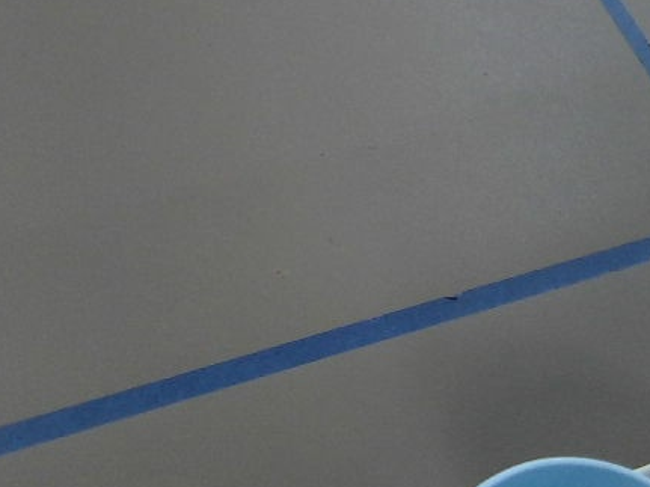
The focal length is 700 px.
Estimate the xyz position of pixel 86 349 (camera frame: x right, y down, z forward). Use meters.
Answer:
(-0.087, 0.039, 0.261)

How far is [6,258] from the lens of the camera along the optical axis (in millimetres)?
279

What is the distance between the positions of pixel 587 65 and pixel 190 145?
186mm

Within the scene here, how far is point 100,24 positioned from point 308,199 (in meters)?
0.138

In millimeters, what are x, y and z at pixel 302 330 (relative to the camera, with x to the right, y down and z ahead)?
(-8, 33, 263)

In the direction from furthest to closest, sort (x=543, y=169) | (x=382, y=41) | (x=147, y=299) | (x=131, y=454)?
(x=382, y=41), (x=543, y=169), (x=147, y=299), (x=131, y=454)

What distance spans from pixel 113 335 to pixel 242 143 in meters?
0.096

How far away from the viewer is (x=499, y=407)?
24.8cm

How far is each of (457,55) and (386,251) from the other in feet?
0.360

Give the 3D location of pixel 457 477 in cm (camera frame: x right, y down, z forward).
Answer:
(4.5, 8.0, 23.7)

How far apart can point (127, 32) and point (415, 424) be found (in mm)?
222

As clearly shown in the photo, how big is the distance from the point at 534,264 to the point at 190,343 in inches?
5.36

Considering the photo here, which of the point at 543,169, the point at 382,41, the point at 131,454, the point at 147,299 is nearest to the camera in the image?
the point at 131,454

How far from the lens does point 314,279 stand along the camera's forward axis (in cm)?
27.3

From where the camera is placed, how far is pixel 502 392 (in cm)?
25.0

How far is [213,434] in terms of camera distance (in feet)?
0.806

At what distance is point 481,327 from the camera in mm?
262

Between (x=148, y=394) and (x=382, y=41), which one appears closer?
(x=148, y=394)

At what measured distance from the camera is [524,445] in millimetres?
242

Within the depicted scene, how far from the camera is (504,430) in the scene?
244mm

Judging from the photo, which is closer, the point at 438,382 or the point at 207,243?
the point at 438,382

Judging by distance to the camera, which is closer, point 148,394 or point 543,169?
point 148,394

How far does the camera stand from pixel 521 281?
0.890 ft
